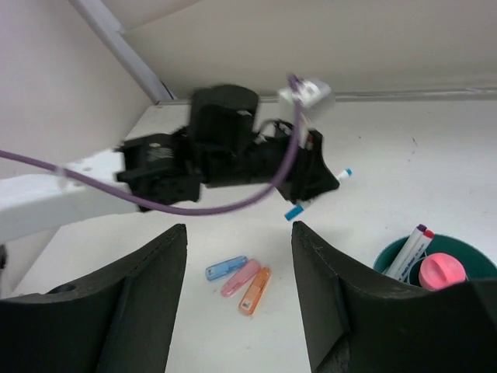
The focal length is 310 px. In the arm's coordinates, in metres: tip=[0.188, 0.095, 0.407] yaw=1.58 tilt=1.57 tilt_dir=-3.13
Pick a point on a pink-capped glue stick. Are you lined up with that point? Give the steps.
Pink-capped glue stick: at (443, 272)
Going straight down, the gripper lands at: (340, 368)
Gap right in the image ≈ 0.137 m
Gap up in the image ≈ 0.056 m
Image right, in the arm's axes = (cos(yaw), sin(yaw)) = (cos(1.58), sin(1.58)) = (-0.009, 1.000)
Image up, in the arm's axes = (-sin(yaw), cos(yaw)) = (-1.000, -0.009)
Move = gap right × image right + gap up × image up = 0.137 × (-0.009, 1.000) + 0.056 × (-1.000, -0.009) = (-0.057, 0.136) m
New position = tip + move = (0.188, 0.095) + (-0.057, 0.136) = (0.131, 0.231) m
Length of the move = √((-0.057)² + 0.136²) = 0.147 m
Lined up (within 0.02 m)? 0.147 ≥ 0.02, so no
